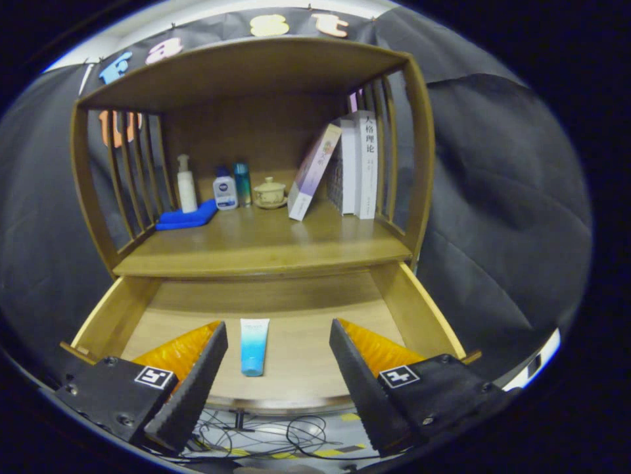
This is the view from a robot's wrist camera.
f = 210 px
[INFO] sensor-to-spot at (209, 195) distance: 0.551 meters.
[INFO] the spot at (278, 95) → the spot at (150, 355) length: 0.644 meters.
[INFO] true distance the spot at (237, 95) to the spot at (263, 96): 0.072 meters.
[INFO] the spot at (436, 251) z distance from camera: 0.851 meters.
